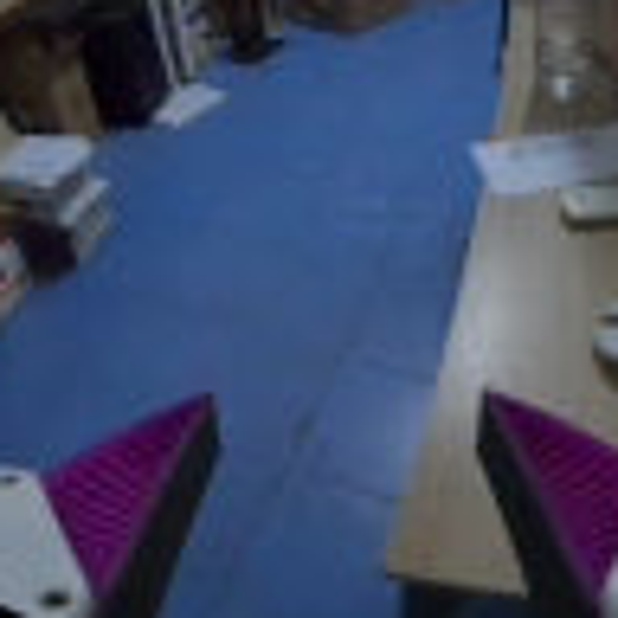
blue floor pixel - column 260, row 273
point column 344, row 112 distance to camera - 2.01 m
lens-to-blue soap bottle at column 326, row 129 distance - not in this picture
point column 138, row 286 z distance from camera - 1.52 m
